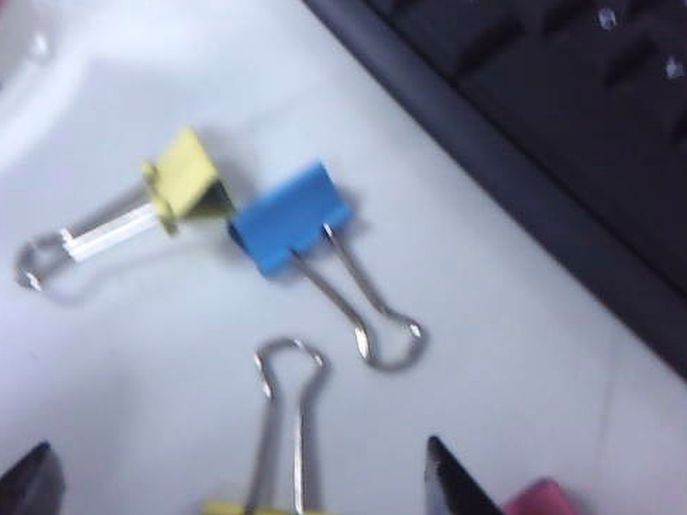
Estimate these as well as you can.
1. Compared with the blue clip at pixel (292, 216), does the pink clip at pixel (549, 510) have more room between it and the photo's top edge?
yes
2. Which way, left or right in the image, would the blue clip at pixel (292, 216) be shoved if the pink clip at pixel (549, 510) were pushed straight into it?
left
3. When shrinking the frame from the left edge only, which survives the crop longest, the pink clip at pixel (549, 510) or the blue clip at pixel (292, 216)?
the pink clip
